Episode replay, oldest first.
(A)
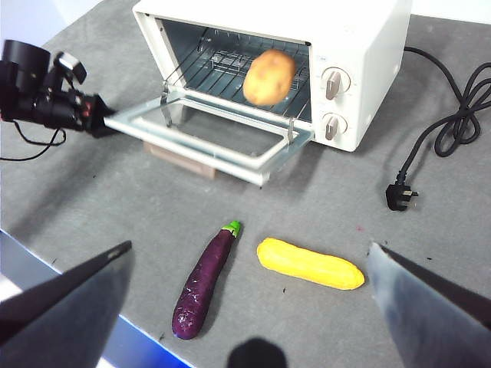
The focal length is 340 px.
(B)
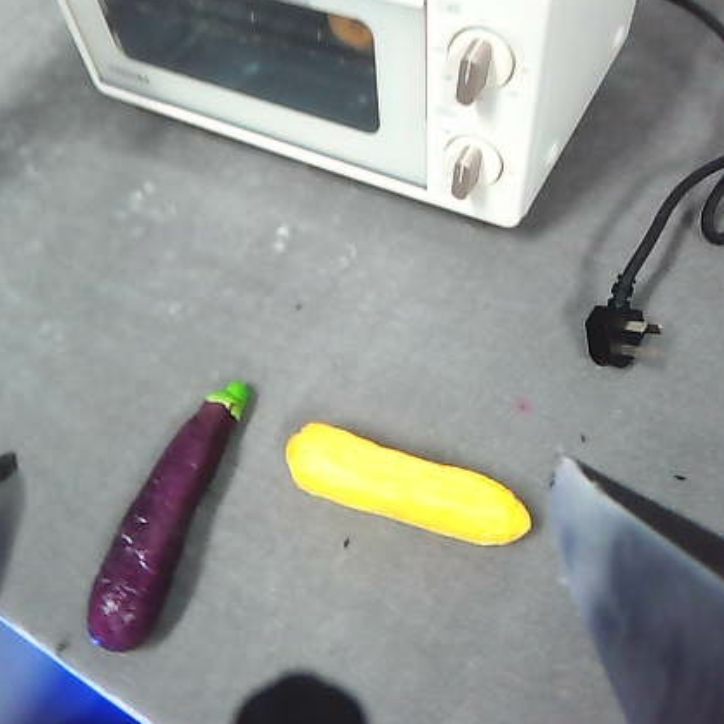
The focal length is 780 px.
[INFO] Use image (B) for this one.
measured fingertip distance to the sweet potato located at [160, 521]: 30 centimeters
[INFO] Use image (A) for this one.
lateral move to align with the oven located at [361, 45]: 12 centimeters right
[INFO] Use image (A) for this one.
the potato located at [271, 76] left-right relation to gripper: right
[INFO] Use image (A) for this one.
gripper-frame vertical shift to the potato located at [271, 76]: 4 centimeters up
